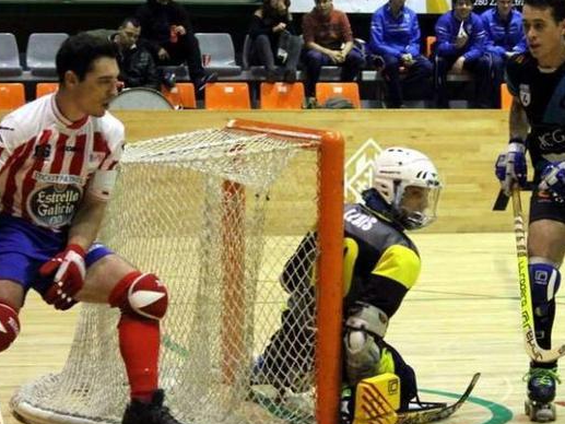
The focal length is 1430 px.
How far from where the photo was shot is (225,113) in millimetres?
15067

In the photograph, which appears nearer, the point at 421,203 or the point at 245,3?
the point at 421,203

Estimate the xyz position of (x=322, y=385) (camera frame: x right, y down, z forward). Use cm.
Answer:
(16, 69, 574)

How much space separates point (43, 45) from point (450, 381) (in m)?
10.7

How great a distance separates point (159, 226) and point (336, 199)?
1090mm

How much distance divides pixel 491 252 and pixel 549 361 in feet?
24.7

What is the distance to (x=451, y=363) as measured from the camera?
773 cm

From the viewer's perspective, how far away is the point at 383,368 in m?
5.96

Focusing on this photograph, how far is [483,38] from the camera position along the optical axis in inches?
668

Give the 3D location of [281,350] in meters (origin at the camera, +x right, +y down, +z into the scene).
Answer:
(0.00, 0.57, 5.96)

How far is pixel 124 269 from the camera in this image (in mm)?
5443

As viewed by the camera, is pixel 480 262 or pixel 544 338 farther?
pixel 480 262

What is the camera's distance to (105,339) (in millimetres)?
6471

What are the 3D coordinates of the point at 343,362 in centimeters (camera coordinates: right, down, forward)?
(25, 60, 579)

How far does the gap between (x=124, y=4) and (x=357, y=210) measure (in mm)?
12281

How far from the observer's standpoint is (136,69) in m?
15.5

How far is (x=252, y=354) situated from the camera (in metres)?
5.98

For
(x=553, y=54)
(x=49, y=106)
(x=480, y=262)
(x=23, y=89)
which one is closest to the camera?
(x=49, y=106)

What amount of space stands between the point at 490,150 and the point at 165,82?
3642 millimetres

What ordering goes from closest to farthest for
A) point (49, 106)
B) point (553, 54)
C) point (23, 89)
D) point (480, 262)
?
point (49, 106), point (553, 54), point (480, 262), point (23, 89)

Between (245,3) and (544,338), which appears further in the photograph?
(245,3)

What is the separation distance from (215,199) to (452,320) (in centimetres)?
371

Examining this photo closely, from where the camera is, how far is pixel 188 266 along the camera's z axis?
6149 millimetres
